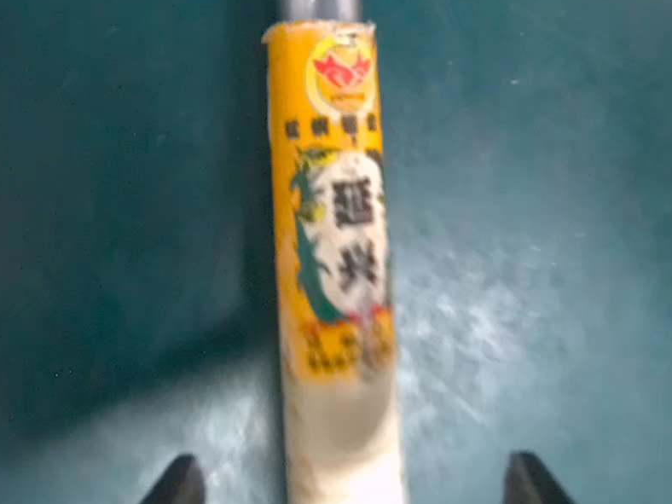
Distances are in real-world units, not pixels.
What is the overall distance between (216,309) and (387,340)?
35 mm

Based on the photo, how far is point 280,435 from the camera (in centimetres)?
12.8

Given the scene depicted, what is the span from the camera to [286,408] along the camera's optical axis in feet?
0.375

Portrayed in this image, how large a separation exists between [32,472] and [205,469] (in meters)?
0.031

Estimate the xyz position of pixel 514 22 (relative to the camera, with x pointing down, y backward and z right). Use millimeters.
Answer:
(-50, -126, 42)

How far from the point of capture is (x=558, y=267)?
144mm

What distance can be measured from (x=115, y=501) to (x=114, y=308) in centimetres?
3.6

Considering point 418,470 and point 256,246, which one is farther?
point 418,470

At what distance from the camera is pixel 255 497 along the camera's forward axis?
0.130 metres

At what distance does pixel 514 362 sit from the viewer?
0.145m

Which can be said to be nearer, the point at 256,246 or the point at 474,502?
the point at 256,246

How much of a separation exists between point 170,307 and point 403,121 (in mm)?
60

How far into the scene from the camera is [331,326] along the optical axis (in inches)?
4.18

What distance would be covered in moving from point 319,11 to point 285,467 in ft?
0.293

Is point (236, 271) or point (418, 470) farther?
point (418, 470)

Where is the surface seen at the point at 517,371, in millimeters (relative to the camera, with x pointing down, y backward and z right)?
(27, -146, 46)

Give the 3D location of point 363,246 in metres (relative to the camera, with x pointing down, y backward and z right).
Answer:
(-0.002, -0.105, 0.005)

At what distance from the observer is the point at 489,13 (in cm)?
12.3

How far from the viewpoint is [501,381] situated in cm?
14.5

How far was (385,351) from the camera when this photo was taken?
0.111 m

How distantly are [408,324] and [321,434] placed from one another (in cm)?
3.4
